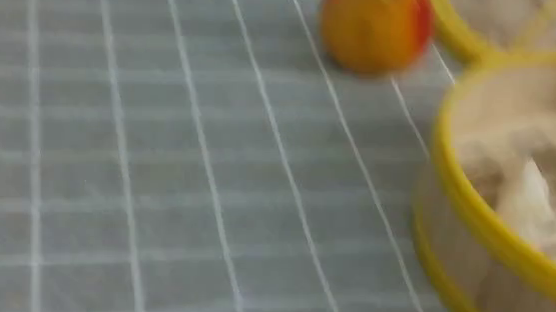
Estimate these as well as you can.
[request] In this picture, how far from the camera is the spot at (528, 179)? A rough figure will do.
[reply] 51 cm
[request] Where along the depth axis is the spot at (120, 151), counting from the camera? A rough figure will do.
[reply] 52 cm
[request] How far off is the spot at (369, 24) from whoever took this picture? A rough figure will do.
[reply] 59 cm
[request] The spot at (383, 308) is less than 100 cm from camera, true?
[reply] Yes
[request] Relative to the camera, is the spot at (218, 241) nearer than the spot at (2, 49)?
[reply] Yes
